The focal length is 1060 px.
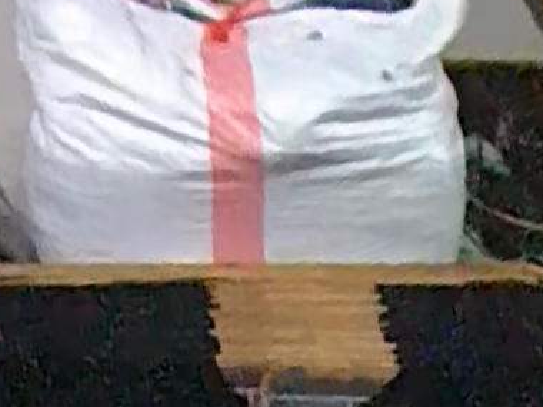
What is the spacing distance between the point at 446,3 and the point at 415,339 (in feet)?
1.409

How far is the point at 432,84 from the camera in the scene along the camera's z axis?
1.339 meters

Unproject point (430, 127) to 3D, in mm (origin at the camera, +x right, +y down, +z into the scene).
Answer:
(201, -95, 1354)

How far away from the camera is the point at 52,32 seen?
1.413 m

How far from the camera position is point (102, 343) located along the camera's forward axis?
4.419 feet

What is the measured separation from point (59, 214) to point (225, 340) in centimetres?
41.2

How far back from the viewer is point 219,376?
129.5 cm

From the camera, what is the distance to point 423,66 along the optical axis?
1349 mm

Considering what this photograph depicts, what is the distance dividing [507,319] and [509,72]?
0.790m

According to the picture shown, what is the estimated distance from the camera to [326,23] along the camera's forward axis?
1.323m

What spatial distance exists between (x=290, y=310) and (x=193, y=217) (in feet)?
0.639

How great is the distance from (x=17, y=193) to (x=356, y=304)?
2.361 ft

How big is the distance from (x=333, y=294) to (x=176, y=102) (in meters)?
0.331

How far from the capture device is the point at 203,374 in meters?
1.303

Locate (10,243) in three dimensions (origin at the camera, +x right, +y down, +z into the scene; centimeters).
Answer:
(-49.4, 7.6, 201.3)

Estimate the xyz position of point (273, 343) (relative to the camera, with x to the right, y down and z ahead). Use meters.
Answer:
(0.003, 0.172, 1.298)

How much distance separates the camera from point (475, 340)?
1339mm

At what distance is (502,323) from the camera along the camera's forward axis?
1344 mm
